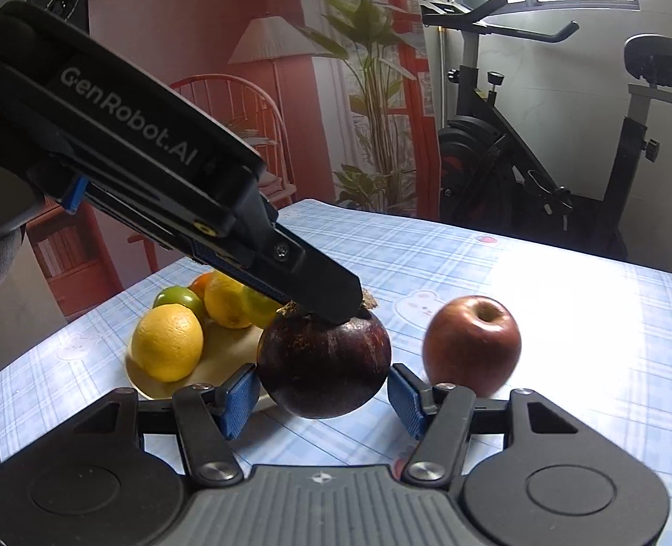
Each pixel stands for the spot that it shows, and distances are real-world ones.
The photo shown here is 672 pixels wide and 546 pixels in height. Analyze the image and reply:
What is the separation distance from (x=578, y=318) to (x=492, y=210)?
0.92m

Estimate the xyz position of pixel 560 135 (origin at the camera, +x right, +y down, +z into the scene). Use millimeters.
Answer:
(784, -482, 995)

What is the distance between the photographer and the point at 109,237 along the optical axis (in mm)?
756

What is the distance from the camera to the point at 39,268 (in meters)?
0.69

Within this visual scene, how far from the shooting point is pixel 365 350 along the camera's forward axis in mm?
120

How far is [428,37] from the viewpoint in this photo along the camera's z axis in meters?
1.19

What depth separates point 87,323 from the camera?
35.8 centimetres

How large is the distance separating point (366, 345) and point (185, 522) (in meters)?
0.09

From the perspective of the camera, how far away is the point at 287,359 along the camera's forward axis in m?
0.12

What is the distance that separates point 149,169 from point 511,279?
0.33 meters

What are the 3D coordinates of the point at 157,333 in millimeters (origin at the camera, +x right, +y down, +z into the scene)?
(-127, 43, 228)

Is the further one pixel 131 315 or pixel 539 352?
pixel 131 315

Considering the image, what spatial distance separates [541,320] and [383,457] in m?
0.18

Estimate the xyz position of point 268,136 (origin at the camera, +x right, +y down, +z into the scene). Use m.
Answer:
(-0.170, -0.351, 0.858)

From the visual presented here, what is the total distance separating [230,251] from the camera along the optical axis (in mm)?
89

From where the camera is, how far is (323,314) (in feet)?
0.38

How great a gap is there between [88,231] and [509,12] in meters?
1.58

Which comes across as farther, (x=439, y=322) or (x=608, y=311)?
(x=608, y=311)

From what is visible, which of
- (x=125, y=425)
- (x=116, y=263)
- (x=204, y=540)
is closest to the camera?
(x=204, y=540)

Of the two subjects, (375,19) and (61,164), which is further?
(375,19)

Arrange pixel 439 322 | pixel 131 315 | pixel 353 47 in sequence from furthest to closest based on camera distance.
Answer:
1. pixel 353 47
2. pixel 131 315
3. pixel 439 322

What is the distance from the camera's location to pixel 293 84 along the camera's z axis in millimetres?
828

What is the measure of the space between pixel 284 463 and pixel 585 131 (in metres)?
1.27
